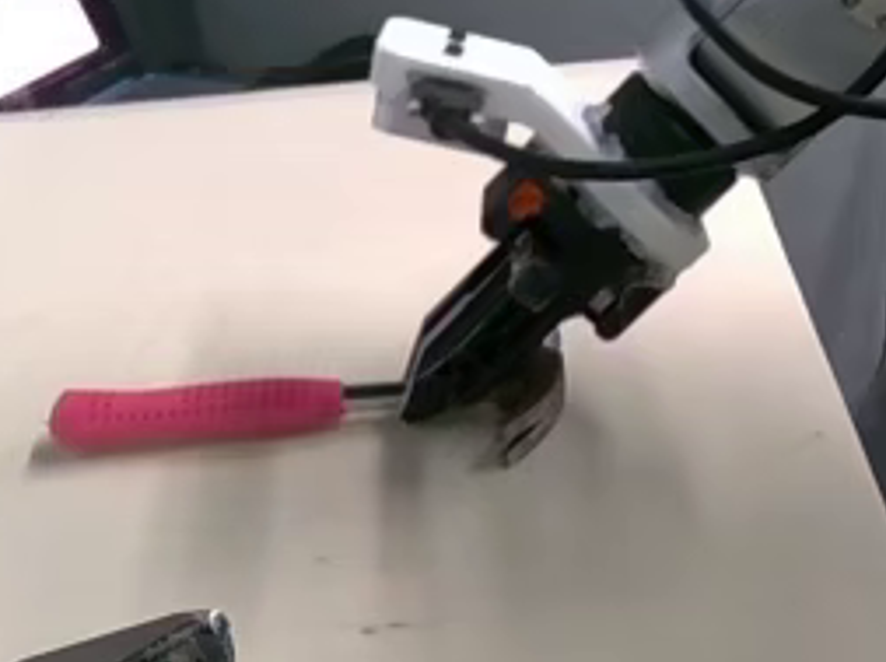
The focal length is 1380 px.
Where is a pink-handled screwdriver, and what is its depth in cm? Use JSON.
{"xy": [278, 408], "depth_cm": 45.9}
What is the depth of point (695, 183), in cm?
40.6
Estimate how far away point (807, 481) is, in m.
0.41
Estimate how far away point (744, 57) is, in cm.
38.0
